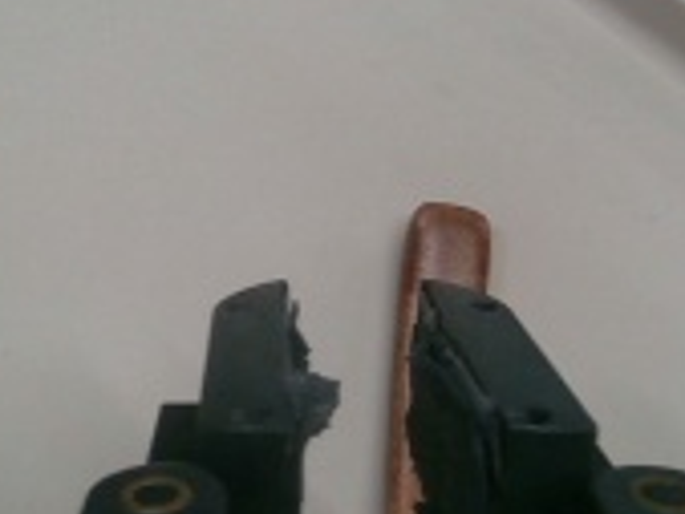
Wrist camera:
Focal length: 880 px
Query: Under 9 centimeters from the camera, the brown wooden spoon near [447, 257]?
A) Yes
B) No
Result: B)
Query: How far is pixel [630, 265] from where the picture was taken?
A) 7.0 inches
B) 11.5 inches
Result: A)
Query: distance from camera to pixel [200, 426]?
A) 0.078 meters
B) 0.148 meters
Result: A)
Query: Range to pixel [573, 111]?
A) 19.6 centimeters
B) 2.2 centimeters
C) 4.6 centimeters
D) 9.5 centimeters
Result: A)
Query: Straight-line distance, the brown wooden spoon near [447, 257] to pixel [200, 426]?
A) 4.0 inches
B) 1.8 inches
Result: A)
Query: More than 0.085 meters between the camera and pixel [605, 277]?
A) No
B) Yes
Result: B)
